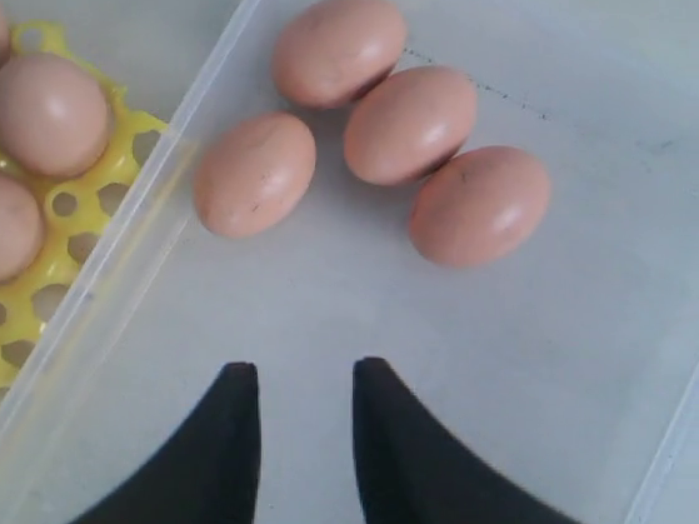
Say whether the box at x=553, y=355 is less than 14 cm from the pincer tips. (yes/no) No.
State the lateral offset of the brown egg at x=255, y=170 with respect to the gripper tips. I need it in cm. Digits only. Positive means right. -1.6
Does the TCP fall short of the brown egg at x=255, y=170 after 20 cm along its heading? (yes/no) No.
Which vertical adjustment, up or down in the camera picture, aims the jaws straight at the brown egg at x=255, y=170? up
